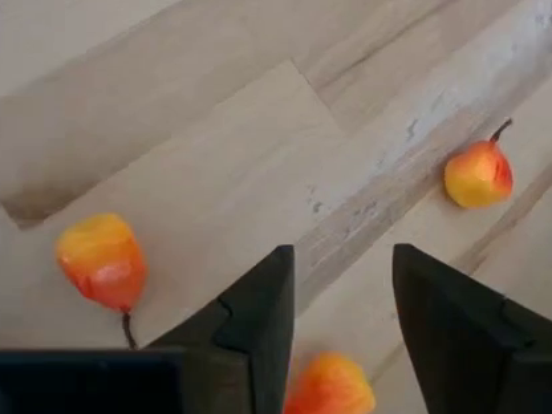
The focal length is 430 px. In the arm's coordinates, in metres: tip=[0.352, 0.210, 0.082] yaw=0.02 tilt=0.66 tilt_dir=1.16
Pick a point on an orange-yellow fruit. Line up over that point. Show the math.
Orange-yellow fruit: at (100, 256)
Where the gripper would land: (269, 272)
Error right in the picture ≈ -0.063 m
Error up in the picture ≈ 0.003 m
Picture right, in the arm's axes = (cos(yaw), sin(yaw)) = (cos(0.02), sin(0.02)) = (1.000, 0.020)
Picture up, in the arm's axes = (-sin(yaw), cos(yaw)) = (-0.020, 1.000)
Move = error right * picture right + error up * picture up = -0.063 * (1.000, 0.020) + 0.003 * (-0.020, 1.000) = (-0.063, 0.002) m
Target = tip + move = (0.352, 0.210) + (-0.063, 0.002) = (0.289, 0.212) m
Distance to move = sqrt((-0.063)^2 + 0.002^2) = 0.063 m
Lined up before the move (within 0.02 m)? 0.063 >= 0.02, so no
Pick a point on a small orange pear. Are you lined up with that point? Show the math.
Small orange pear: at (477, 173)
Where the gripper would land: (269, 272)
Error right in the picture ≈ 0.091 m
Error up in the picture ≈ 0.045 m
Picture right, in the arm's axes = (cos(yaw), sin(yaw)) = (cos(0.02), sin(0.02)) = (1.000, 0.020)
Picture up, in the arm's axes = (-sin(yaw), cos(yaw)) = (-0.020, 1.000)
Move = error right * picture right + error up * picture up = 0.091 * (1.000, 0.020) + 0.045 * (-0.020, 1.000) = (0.090, 0.047) m
Target = tip + move = (0.352, 0.210) + (0.090, 0.047) = (0.442, 0.257) m
Distance to move = sqrt(0.090^2 + 0.047^2) = 0.102 m
Lined up (within 0.02 m)? 0.102 >= 0.02, so no
